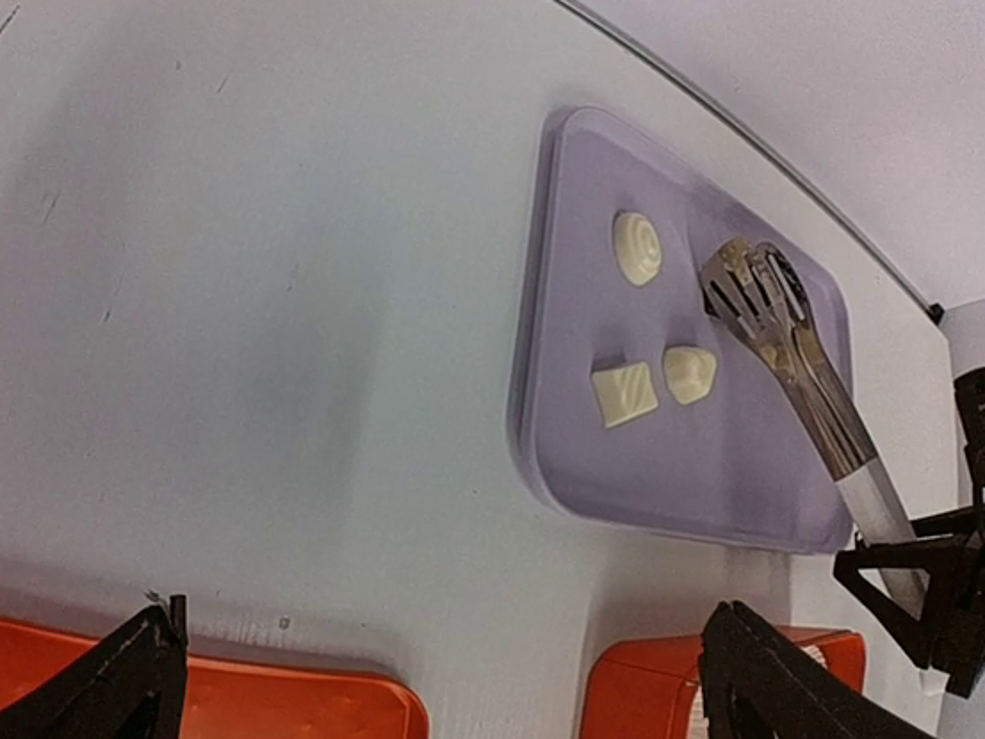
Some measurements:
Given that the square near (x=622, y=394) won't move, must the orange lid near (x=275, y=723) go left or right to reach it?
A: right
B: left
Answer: A: right
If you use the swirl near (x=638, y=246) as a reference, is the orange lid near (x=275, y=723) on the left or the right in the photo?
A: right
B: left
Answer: B: left
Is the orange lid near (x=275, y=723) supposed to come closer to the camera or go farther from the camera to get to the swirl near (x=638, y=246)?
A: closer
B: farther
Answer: B: farther
